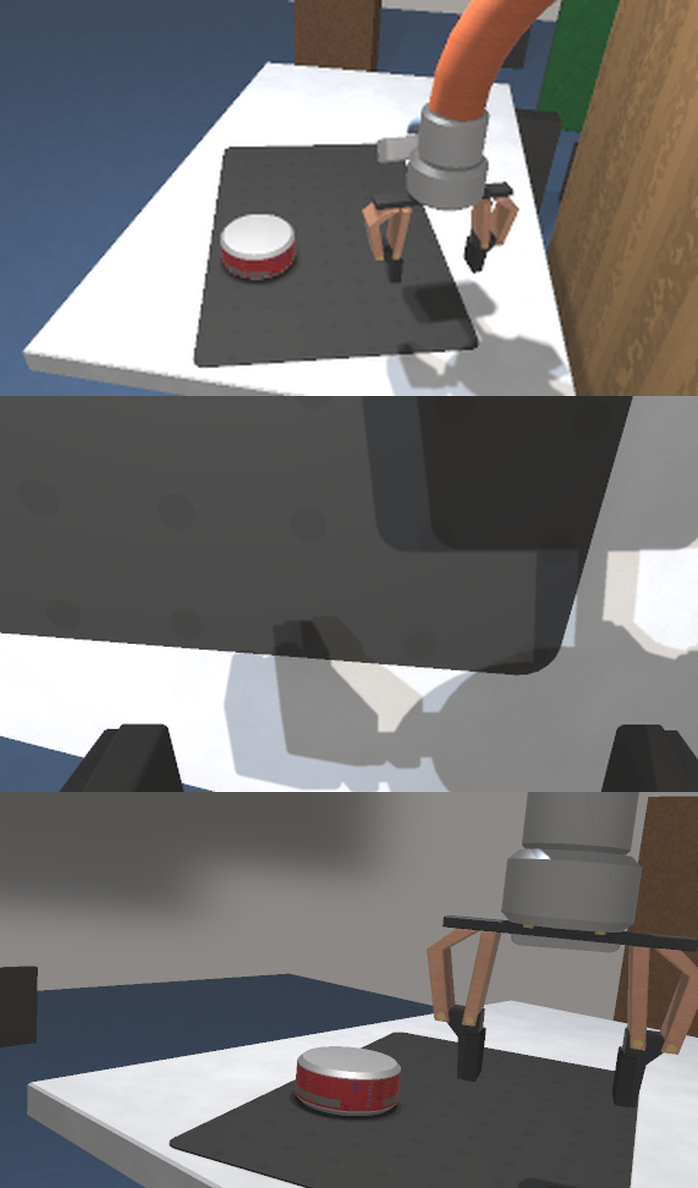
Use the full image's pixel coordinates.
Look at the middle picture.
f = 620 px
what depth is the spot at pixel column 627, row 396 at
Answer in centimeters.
14.6 cm

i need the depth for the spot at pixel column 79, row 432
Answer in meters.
0.159 m

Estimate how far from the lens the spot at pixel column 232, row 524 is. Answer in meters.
0.167 m

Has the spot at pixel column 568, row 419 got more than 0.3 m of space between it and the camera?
No

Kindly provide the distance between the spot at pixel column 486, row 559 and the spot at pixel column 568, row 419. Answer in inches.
1.6 in

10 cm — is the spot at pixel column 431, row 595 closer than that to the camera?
No

